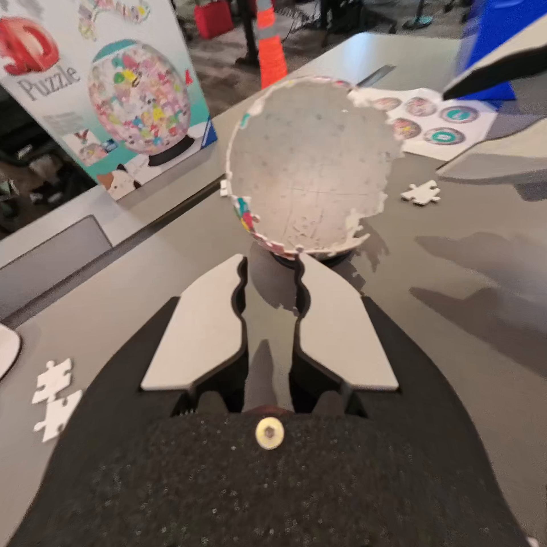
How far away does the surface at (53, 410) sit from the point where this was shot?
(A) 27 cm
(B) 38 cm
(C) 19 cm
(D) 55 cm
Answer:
C
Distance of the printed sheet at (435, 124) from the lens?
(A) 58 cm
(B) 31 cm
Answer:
B
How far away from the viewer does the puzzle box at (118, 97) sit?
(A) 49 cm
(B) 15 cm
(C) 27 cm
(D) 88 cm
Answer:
C
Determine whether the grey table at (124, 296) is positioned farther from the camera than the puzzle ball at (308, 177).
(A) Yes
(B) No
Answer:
A
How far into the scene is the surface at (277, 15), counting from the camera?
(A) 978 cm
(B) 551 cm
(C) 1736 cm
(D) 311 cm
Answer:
D
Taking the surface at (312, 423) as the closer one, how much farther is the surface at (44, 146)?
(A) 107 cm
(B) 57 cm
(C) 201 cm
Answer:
A
